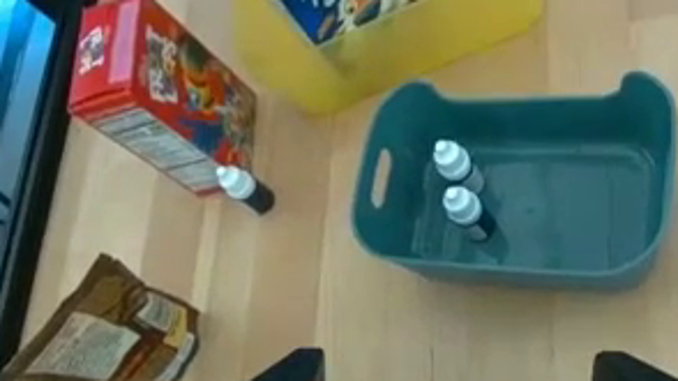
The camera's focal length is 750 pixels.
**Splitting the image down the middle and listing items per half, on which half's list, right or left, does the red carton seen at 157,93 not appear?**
right

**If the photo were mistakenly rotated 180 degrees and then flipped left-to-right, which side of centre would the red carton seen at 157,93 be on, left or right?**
left

